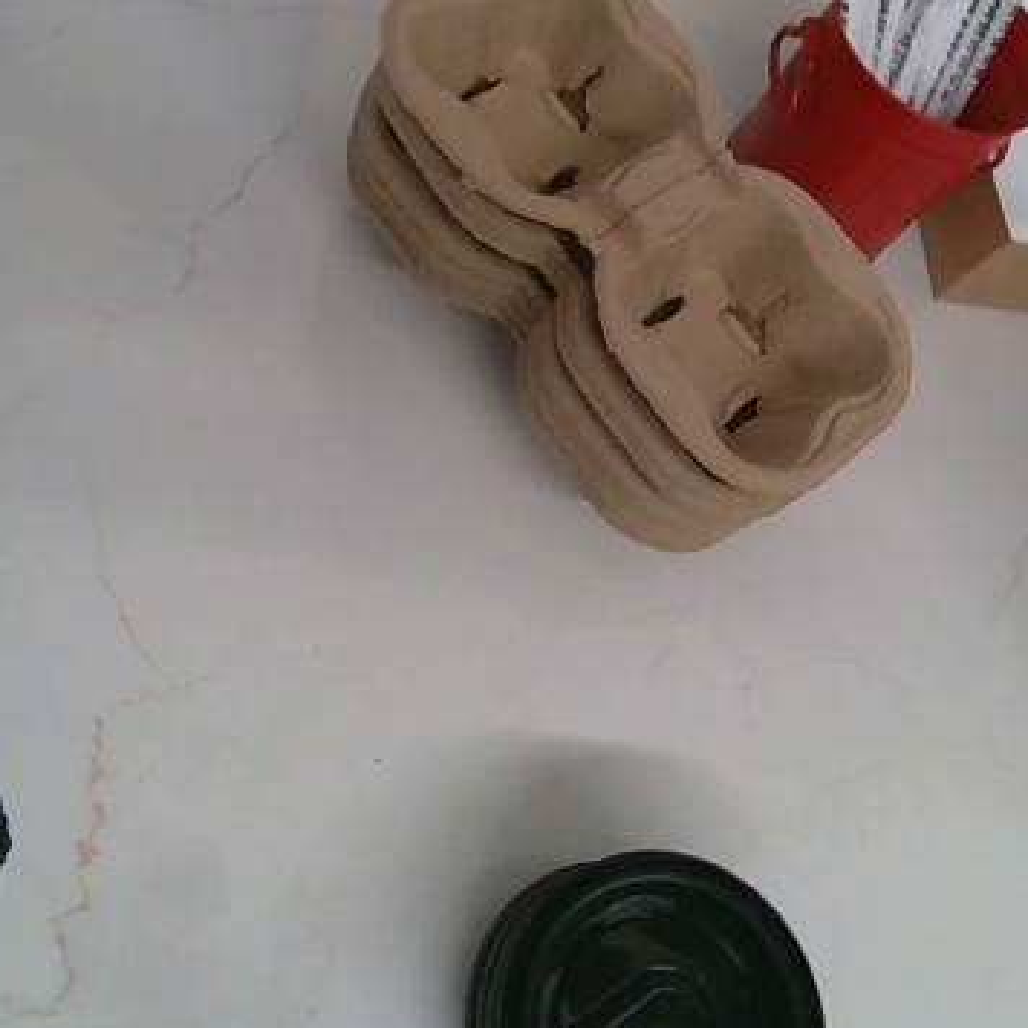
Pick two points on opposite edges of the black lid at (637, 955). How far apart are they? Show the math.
True size ≈ 9.7 cm
Opposite edges: (480, 955), (804, 955)
Size in the image = 804 - 480 = 324 px
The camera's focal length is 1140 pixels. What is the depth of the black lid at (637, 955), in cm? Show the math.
Distance = focal length * true size / size in the image = 1140 * 9.7 / 324 = 34.1 cm
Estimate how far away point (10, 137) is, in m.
0.45
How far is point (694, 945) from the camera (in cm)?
34.6
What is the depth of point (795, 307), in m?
0.41
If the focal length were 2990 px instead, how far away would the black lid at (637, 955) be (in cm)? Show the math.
Distance = focal length * true size / size in the image = 2990 * 9.7 / 324 = 89.5 cm
